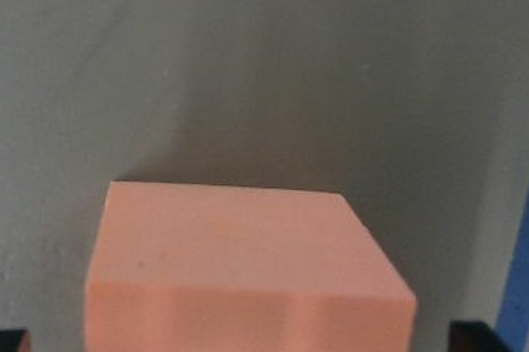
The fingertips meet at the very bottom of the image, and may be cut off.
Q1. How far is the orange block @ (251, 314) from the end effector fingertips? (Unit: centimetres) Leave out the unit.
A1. 3.8

